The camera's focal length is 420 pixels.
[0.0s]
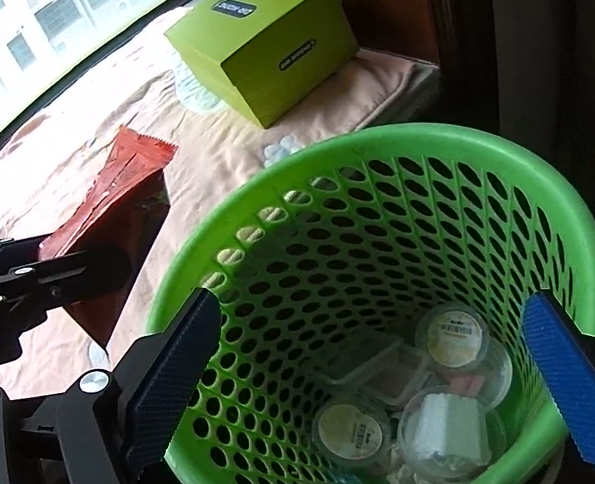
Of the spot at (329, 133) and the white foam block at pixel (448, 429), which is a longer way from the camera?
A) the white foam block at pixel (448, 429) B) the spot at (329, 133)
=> B)
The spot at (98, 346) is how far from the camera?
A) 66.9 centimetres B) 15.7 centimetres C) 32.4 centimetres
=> C)
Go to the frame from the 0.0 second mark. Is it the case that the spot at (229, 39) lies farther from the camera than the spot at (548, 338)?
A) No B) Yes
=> B)
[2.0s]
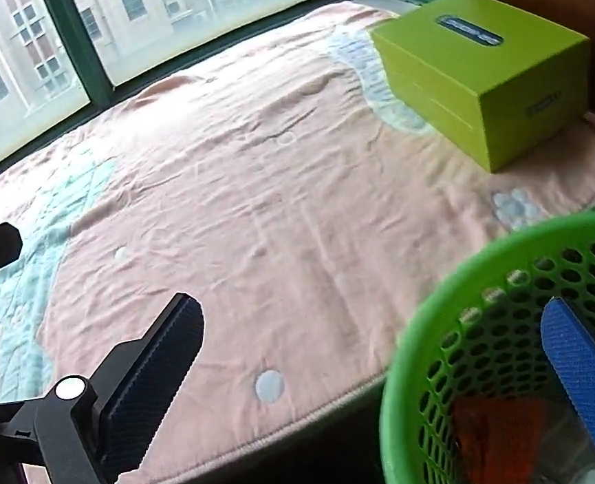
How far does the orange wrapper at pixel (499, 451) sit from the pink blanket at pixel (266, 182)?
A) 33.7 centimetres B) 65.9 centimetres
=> A)
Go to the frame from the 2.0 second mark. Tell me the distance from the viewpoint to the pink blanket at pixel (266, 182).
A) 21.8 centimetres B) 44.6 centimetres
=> B)
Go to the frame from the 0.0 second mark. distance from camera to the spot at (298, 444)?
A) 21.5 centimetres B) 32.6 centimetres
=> B)
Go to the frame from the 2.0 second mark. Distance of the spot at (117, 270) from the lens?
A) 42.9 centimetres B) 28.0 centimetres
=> A)
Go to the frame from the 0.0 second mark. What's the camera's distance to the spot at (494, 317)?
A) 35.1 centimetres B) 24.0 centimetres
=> A)
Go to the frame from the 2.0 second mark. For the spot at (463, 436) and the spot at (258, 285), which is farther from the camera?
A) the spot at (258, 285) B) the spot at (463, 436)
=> A)
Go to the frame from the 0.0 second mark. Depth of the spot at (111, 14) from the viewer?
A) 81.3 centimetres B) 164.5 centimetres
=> A)
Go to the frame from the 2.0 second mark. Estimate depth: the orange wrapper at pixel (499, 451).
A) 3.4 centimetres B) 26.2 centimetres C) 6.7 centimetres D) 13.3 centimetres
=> B)
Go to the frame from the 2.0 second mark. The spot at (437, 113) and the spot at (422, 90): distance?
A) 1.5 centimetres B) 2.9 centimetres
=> B)
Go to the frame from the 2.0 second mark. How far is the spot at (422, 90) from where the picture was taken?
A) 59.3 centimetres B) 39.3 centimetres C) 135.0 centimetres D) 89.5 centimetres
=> B)
